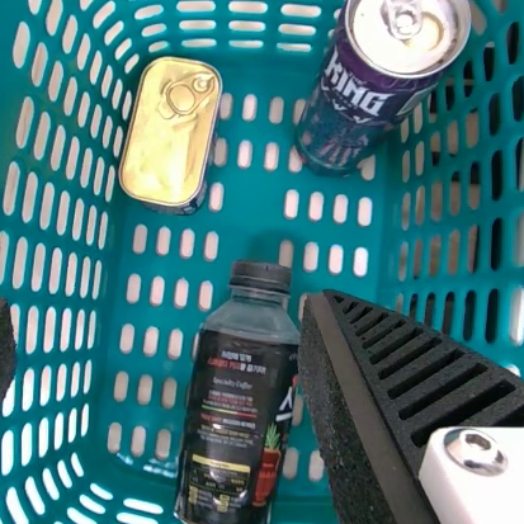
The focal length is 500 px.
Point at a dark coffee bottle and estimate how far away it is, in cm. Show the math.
Position in the image: (240, 406)
Edges: (189, 392), (291, 406)
Apparent size = √((291 − 189)² + (406 − 392)²) = 103 px
Real size ≈ 6.1 cm
Depth = focal length × real size / apparent size = 500 × 6.1 / 103 = 29.6 cm
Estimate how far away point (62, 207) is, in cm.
28.9
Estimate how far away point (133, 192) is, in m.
0.329
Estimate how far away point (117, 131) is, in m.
0.353
